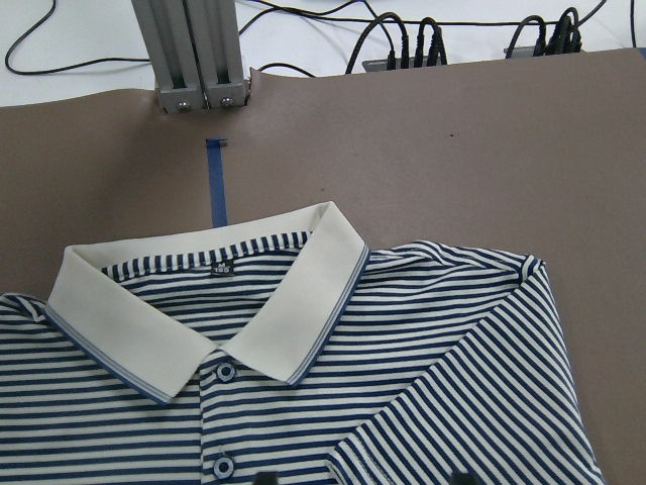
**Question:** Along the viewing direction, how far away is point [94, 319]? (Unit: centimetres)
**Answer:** It's 26.8 centimetres away.

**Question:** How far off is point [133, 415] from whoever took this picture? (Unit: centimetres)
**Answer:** The camera is 25.7 centimetres from point [133, 415].

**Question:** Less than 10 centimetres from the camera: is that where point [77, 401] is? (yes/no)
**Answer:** No

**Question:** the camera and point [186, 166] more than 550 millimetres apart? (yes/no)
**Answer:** No

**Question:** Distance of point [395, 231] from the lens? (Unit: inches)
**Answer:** 12.9 inches or so.

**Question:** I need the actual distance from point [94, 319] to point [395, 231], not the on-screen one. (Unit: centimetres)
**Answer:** About 19.8 centimetres apart.

